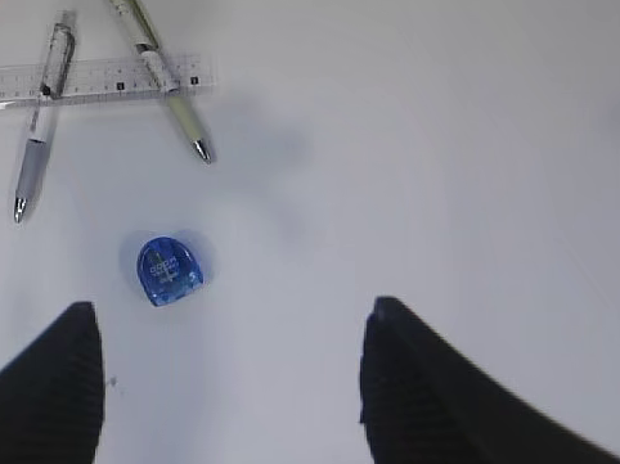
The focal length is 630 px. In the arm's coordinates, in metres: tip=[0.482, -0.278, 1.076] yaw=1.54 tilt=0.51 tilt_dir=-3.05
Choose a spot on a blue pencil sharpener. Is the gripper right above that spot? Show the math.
Blue pencil sharpener: pixel (170, 274)
Spot straight below the gripper: (250, 258)
Error right in the picture ≈ -0.049 m
Error up in the picture ≈ -0.009 m
Picture right, in the arm's axes = (cos(yaw), sin(yaw)) = (cos(1.54), sin(1.54)) = (0.031, 1.000)
Picture up, in the arm's axes = (-sin(yaw), cos(yaw)) = (-1.000, 0.031)
Move = error right × picture right + error up × picture up = -0.049 × (0.031, 1.000) + (-0.009) × (-1.000, 0.031) = (0.007, -0.049) m
Target = tip + move = (0.482, -0.278) + (0.007, -0.049) = (0.489, -0.327) m
Distance to move = √(0.007² + (-0.049)²) = 0.049 m
Lined up (within 0.02 m)? 0.049 ≥ 0.02, so no
